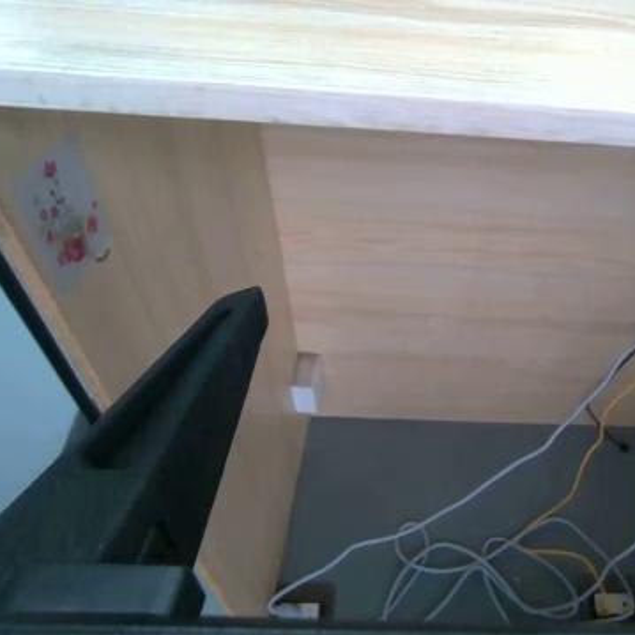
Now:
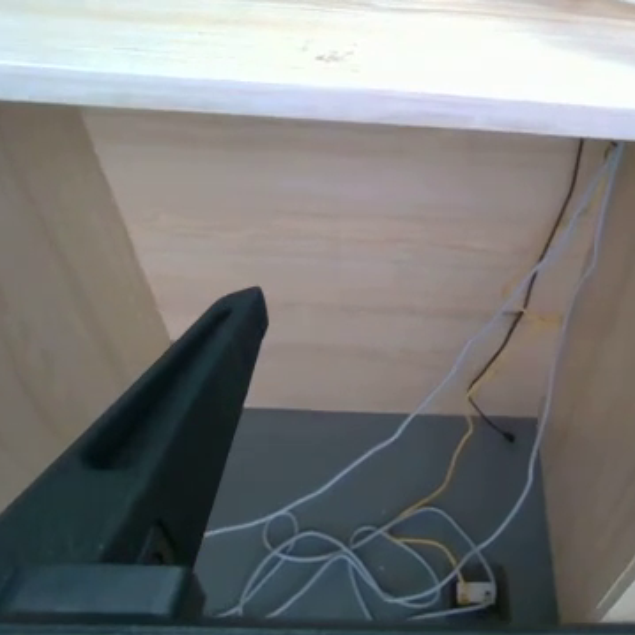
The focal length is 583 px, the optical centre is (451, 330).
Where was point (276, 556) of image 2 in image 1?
[412, 567]
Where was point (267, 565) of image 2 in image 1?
[406, 575]
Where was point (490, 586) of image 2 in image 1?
[628, 597]
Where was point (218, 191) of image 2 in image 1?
[383, 205]
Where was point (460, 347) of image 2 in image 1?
[588, 358]
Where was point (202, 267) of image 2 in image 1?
[347, 280]
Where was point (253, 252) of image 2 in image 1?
[404, 264]
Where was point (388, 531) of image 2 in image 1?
[518, 542]
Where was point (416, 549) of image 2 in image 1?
[550, 560]
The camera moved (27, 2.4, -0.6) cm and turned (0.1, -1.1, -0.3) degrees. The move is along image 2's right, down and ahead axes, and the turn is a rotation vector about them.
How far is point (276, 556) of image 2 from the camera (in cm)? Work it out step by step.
Match in image 1: (412, 567)
Lens distortion: small
Without the rotation = (412, 567) rotated by (-0.1, 1.1, 0.3) degrees = (422, 568)
Shift in x = 422 - 276 = 146 px
Pixels from centre = 422 - 451 = -29 px
Depth = (focal length * move right - pixels from centre * move ahead) / shift = (583 * 27 - (-29) * (-0.6)) / 146 = (15741 - 17.4) / 146 = 15723.6 / 146 = 107.7 cm
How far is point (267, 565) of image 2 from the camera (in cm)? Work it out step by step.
Match in image 1: (406, 575)
Lens distortion: small
Without the rotation = (406, 575) rotated by (-0.1, 1.1, 0.3) degrees = (416, 576)
Shift in x = 416 - 267 = 149 px
Pixels from centre = 416 - 451 = -35 px
Depth = (focal length * move right - pixels from centre * move ahead) / shift = (583 * 27 - (-35) * (-0.6)) / 149 = (15741 - 21) / 149 = 15720 / 149 = 105.5 cm
